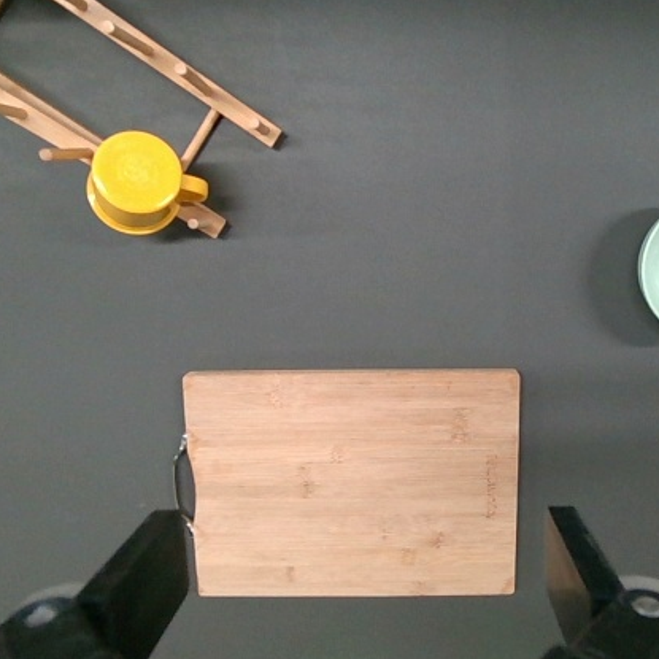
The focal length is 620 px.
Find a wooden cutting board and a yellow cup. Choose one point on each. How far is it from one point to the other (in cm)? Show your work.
Wooden cutting board: pixel (346, 483), depth ≈ 62.0 cm
Yellow cup: pixel (138, 184), depth ≈ 48.3 cm
Gap across the image ≈ 31.2 cm
Depth gap = 62.0 - 48.3 = 13.7 cm
Distance = √(gap across the image² + depth gap²) = √(31.2² + 13.7²) = 34.1 cm
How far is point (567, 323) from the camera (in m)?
0.608
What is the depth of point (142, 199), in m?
0.484
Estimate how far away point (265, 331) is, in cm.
60.8
